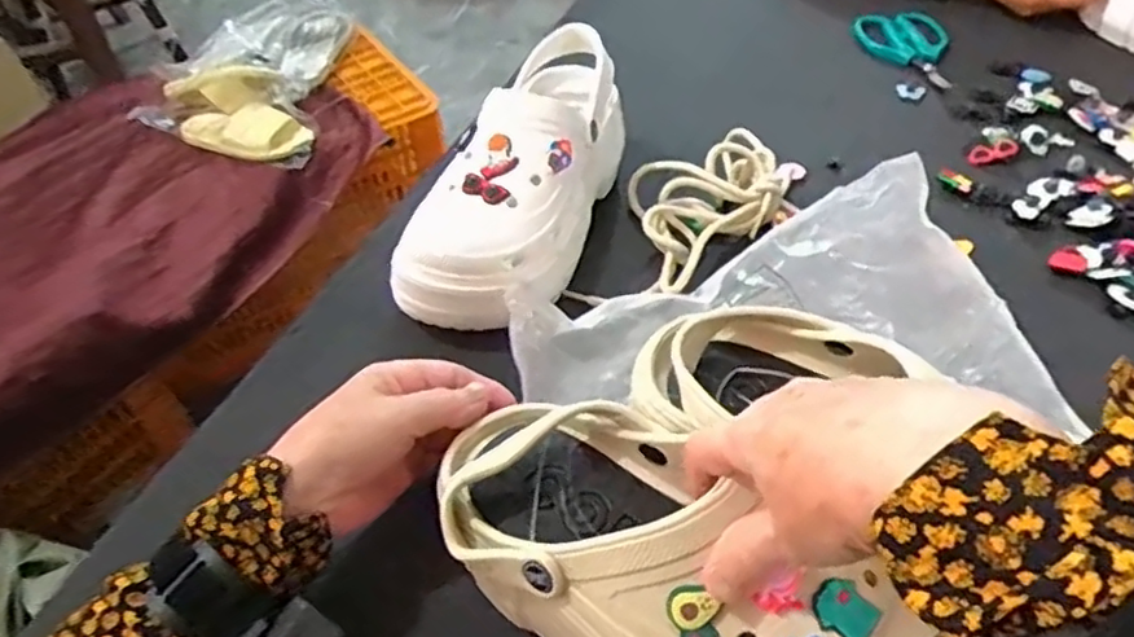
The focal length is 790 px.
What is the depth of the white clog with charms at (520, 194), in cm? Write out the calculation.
Opposite edges: (594, 27), (410, 318)
True size: about 24.4 cm
Size in pixels = sqrt((594 - 410)^2 + (318 - 27)^2) = 344 px
Depth = focal length * true size / size in pixels = 790 * 24.4 / 344 = 56.0 cm
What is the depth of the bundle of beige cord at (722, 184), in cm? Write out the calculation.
Opposite edges: (649, 289), (791, 183)
True size: about 13.5 cm
Size in pixels = sqrt((791 - 649)^2 + (289 - 183)^2) = 177 px
Depth = focal length * true size / size in pixels = 790 * 13.5 / 177 = 60.3 cm
